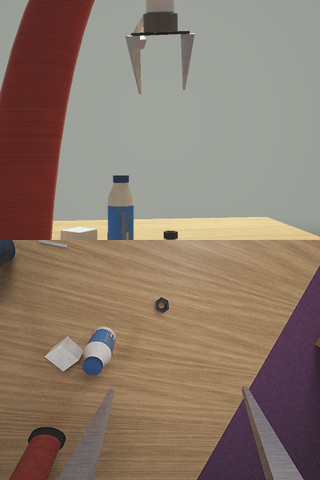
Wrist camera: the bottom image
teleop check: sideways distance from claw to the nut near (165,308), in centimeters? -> 2.3 cm left
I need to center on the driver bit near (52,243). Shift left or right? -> Left
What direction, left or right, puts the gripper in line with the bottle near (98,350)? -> Left
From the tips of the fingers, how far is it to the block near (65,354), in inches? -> 13.2 in
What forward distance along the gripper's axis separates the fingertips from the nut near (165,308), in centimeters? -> 28.4 cm
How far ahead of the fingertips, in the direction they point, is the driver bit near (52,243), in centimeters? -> 29.1 cm
